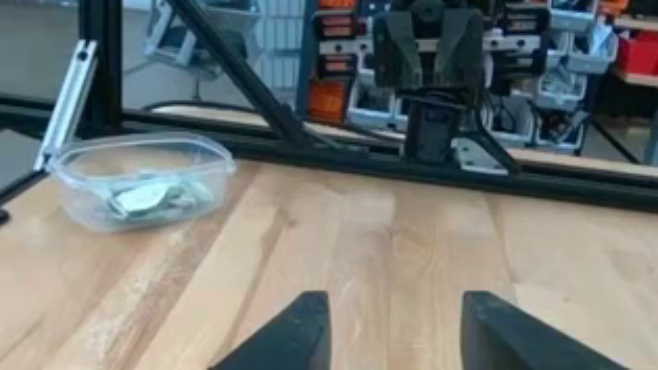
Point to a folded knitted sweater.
No folded knitted sweater in view.
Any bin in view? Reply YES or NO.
YES.
